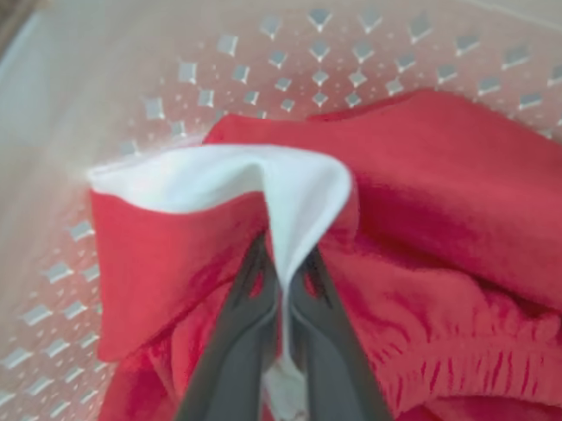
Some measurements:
[request] How far from the surface at (533, 11) is the surface at (469, 93) in centimetres? Tell me briefly.
[reply] I'd say 3.3 centimeters.
[request] Which of these is closer to the viewer: the surface at (24, 338) or the surface at (414, 85)? Tell me briefly.
[reply] The surface at (24, 338) is closer to the camera.
[request] Camera-to-surface at (384, 33) range in centimetres? Tell me briefly.
[reply] It's roughly 11.0 centimeters from the lens.
